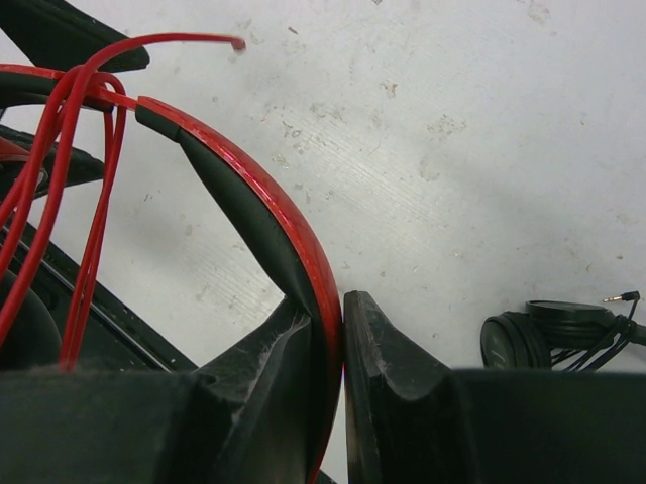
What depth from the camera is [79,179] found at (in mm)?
228

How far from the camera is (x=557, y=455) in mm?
29

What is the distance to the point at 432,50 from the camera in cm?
43.7

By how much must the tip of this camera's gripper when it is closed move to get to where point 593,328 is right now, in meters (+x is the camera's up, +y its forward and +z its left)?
(-0.050, 0.189, -0.212)

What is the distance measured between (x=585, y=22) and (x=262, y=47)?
0.324 m

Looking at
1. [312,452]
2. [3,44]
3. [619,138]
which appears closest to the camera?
[312,452]

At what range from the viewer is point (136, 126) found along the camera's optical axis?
0.493 metres

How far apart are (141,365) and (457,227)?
1.189 ft

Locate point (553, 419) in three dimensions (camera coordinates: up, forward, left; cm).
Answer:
(-1.3, 3.1, -1.6)

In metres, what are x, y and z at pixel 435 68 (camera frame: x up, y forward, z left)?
(0.175, 0.435, -0.113)

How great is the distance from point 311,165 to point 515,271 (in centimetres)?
22.7

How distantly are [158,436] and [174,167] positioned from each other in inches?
19.09

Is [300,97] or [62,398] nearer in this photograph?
[62,398]

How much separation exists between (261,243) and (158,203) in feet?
1.307

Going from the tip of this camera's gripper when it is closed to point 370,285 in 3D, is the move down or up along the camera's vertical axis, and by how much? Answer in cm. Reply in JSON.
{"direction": "down", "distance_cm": 2.6}

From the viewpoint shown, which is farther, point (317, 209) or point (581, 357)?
point (317, 209)

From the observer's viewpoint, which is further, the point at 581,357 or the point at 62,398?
the point at 581,357

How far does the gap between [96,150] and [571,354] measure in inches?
20.59

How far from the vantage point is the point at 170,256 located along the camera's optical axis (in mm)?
478

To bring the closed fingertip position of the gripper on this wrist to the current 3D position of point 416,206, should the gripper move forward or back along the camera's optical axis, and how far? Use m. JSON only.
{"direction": "forward", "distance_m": 0.283}

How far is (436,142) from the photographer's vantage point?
432mm

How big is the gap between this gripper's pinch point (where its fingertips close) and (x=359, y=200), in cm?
30.2

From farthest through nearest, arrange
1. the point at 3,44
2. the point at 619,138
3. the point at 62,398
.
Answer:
the point at 3,44 > the point at 619,138 > the point at 62,398

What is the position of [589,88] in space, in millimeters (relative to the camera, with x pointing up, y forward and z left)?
(147, 407, -256)

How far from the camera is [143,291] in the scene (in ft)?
1.579

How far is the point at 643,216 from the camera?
0.393m

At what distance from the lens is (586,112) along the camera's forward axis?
407 millimetres
